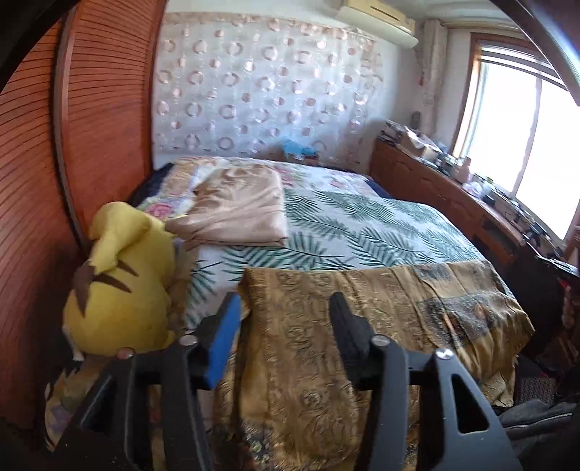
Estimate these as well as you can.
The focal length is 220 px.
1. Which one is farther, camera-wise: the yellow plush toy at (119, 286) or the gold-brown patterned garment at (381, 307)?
the yellow plush toy
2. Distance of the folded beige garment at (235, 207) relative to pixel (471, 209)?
60.1in
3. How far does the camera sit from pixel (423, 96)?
63.5in
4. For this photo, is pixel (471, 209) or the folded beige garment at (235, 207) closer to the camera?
the folded beige garment at (235, 207)
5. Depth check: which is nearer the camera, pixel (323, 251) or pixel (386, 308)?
pixel (386, 308)
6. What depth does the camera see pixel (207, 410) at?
5.8in
